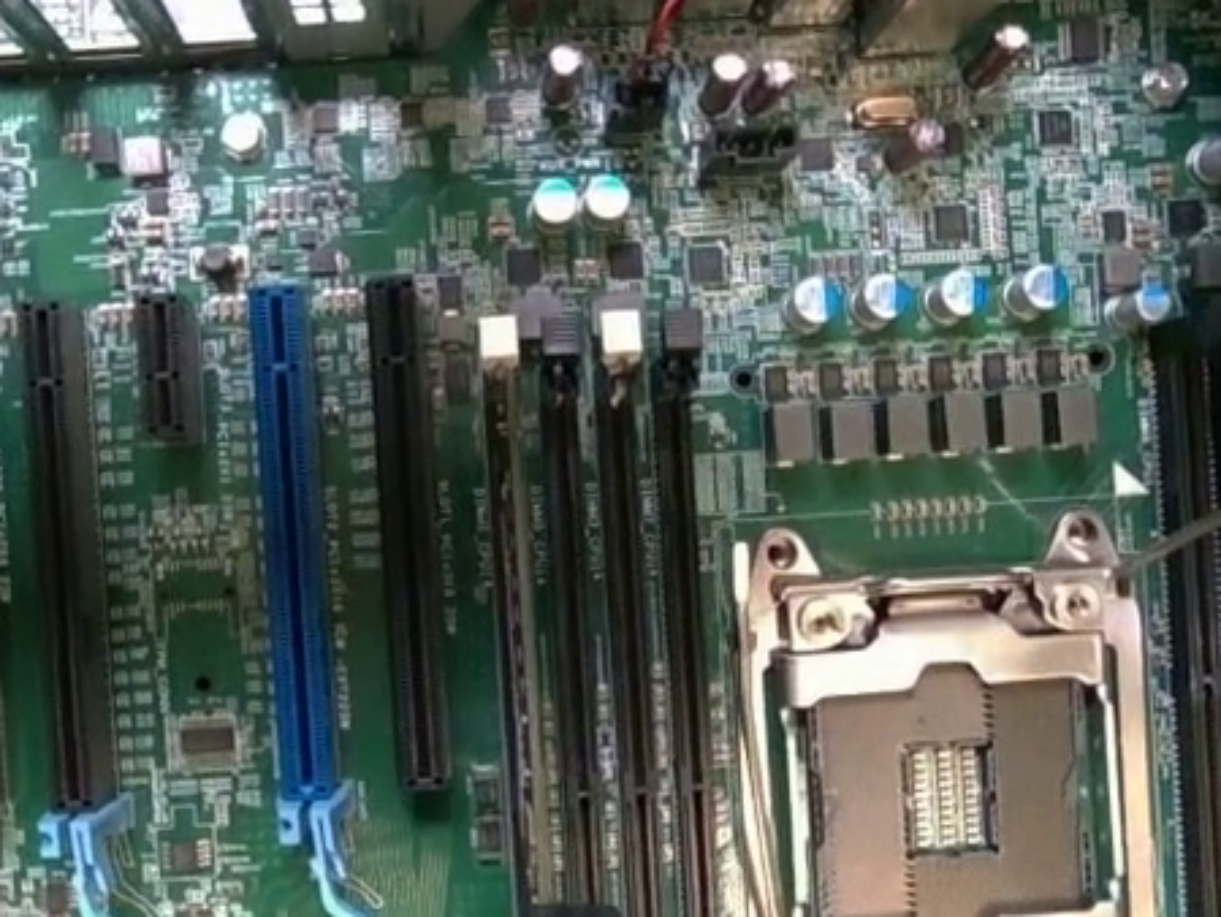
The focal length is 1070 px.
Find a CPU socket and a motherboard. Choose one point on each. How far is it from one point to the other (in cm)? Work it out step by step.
CPU socket: pixel (951, 793), depth ≈ 19.4 cm
Motherboard: pixel (215, 603), depth ≈ 19.5 cm
Gap across the image ≈ 13.9 cm
Depth gap = 19.5 − 19.4 = 0.1 cm
Straight-line distance = √(gap across the image² + depth gap²) = √(13.9² + 0.1²) = 13.9 cm
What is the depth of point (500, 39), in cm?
19.5
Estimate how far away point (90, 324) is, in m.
0.194
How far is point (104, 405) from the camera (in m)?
0.195
